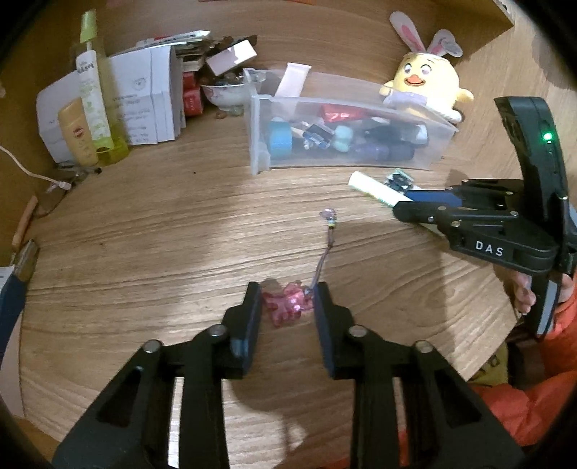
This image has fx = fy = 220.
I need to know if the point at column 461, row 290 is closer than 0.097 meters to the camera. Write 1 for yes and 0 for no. 0
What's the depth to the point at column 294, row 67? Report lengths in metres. 0.249
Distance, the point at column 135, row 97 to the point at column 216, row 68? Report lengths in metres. 0.132
